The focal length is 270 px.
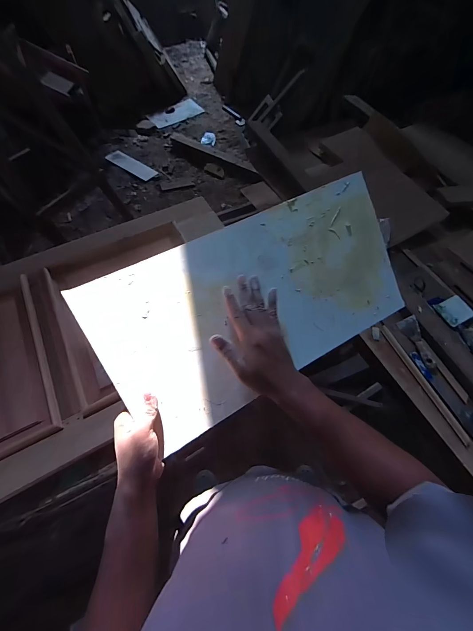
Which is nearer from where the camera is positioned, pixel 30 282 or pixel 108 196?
pixel 30 282

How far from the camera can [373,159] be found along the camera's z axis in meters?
1.120

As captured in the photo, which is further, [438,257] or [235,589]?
[438,257]

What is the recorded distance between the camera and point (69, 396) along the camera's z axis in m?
0.786

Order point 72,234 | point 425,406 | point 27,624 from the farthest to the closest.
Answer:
point 72,234 > point 27,624 > point 425,406

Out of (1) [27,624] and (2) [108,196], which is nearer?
(1) [27,624]

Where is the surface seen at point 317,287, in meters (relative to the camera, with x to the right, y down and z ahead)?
(0.153, -0.053, 0.512)

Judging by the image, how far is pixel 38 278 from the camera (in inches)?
38.70

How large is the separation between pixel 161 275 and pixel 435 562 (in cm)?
47.2

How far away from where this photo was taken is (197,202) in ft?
3.907

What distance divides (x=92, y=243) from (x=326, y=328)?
928 mm

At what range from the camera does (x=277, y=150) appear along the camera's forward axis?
4.005ft

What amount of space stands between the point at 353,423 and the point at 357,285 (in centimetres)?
26.1

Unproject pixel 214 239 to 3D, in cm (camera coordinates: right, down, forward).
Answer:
(-3.6, -12.2, 43.9)

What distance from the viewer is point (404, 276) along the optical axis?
36.92 inches

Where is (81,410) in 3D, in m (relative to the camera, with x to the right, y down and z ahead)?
(-0.432, 0.265, 0.765)

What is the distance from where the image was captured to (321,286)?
1.687 feet

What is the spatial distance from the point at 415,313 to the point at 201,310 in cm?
74.8

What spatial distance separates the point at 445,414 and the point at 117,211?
2.469 metres

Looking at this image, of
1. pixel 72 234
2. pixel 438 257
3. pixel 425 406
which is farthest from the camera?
pixel 72 234

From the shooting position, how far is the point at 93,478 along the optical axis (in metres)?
0.747

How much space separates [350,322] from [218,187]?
93.18 inches

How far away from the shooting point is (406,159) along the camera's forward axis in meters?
1.317
